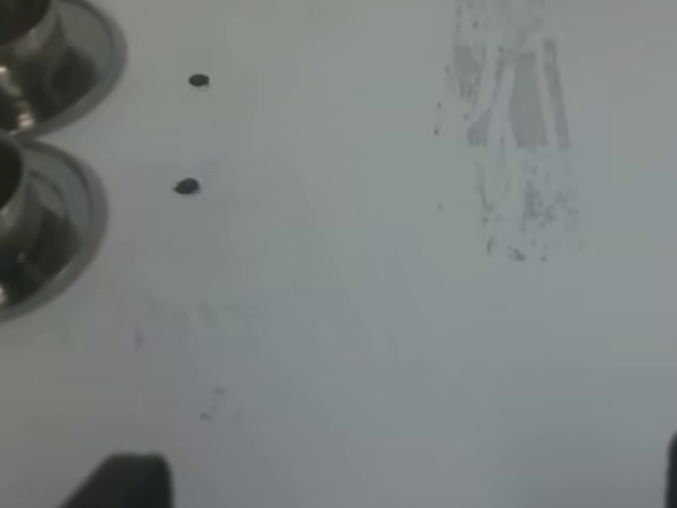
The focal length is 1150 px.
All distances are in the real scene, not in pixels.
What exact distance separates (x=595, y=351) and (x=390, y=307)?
3.03 inches

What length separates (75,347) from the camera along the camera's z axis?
44.1 cm

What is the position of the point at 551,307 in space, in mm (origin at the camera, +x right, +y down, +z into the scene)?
(79, 20, 428)

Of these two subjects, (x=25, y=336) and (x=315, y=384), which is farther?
(x=25, y=336)

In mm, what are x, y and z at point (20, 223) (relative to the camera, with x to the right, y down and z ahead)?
(-122, -12, 445)

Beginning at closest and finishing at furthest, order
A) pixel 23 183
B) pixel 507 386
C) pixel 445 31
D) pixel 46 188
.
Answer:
pixel 507 386
pixel 23 183
pixel 46 188
pixel 445 31

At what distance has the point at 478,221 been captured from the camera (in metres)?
0.455

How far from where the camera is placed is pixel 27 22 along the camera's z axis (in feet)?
1.715

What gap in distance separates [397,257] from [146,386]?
10.7 cm

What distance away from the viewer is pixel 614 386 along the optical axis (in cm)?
40.6

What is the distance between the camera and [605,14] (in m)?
0.520

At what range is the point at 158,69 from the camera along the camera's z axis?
0.532m

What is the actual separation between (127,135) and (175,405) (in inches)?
5.58

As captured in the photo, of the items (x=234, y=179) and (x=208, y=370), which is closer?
(x=208, y=370)

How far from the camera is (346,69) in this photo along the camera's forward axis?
20.35 inches

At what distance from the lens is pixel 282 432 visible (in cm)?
40.9

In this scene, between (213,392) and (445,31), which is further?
(445,31)

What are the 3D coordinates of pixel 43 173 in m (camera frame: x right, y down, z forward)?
(-0.123, -0.034, 0.484)

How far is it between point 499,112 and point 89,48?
7.58 inches

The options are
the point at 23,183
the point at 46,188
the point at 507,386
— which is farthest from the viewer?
the point at 46,188

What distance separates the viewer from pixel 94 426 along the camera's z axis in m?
0.419

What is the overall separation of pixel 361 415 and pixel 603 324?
0.310 feet

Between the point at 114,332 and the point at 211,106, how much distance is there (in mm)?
121
